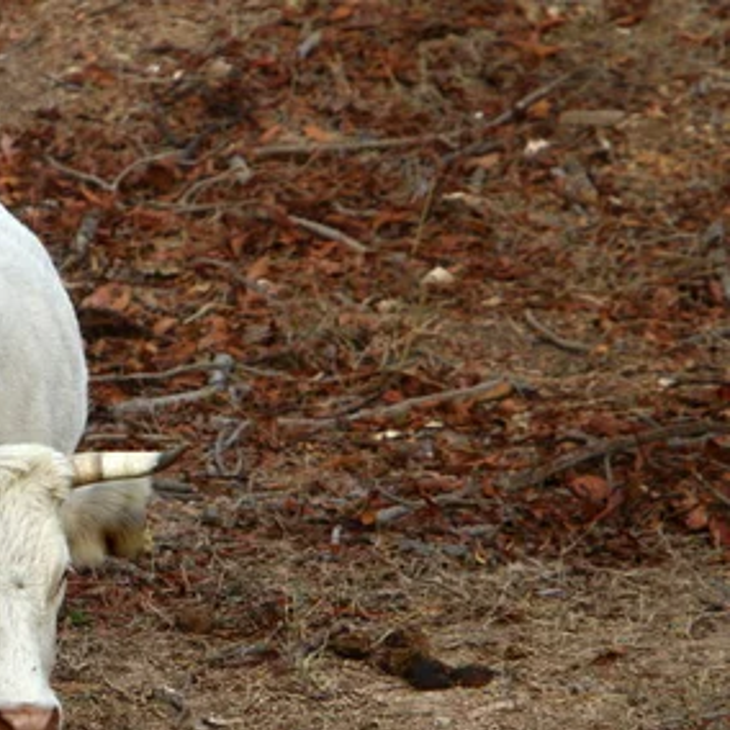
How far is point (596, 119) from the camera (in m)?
24.500
